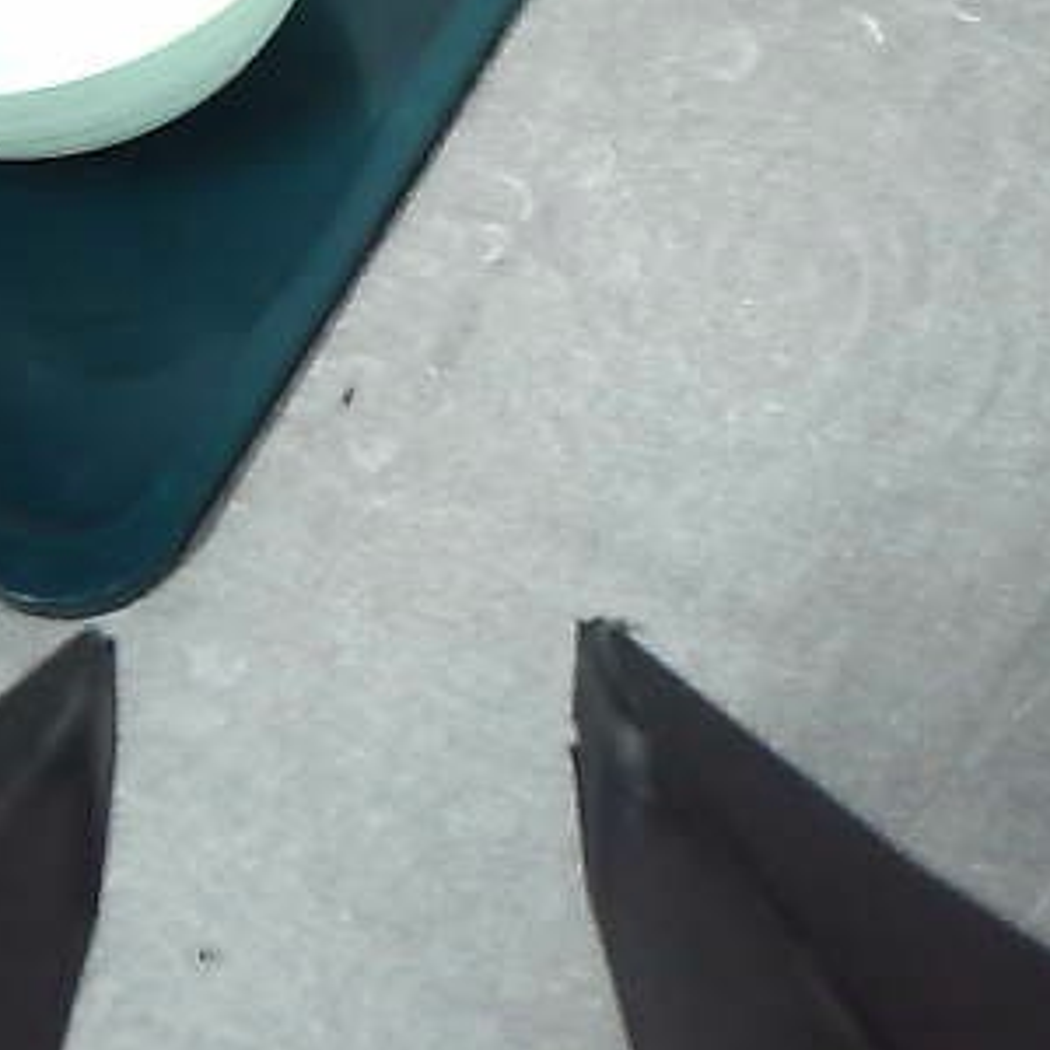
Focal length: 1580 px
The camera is twenty-nine centimetres above the table.
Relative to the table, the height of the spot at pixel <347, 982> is zero centimetres.
